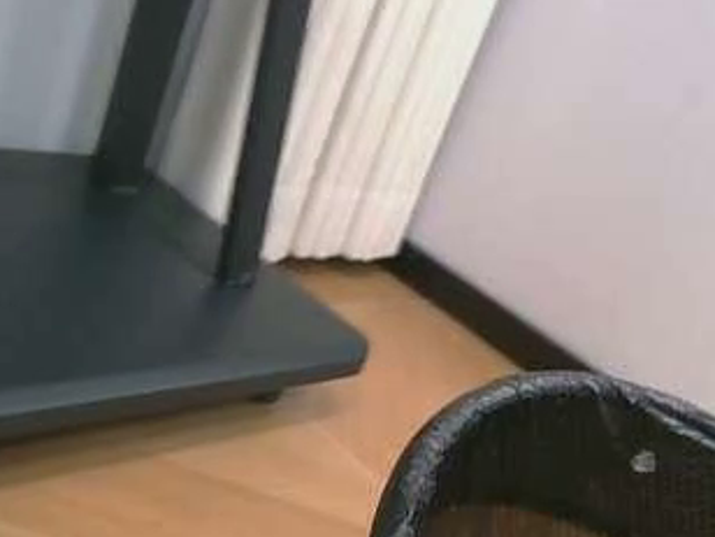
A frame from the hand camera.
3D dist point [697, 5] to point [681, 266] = 299 millimeters
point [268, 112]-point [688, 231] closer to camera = point [268, 112]
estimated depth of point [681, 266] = 1009 millimeters
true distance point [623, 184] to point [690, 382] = 256 millimeters
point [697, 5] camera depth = 1001 millimeters
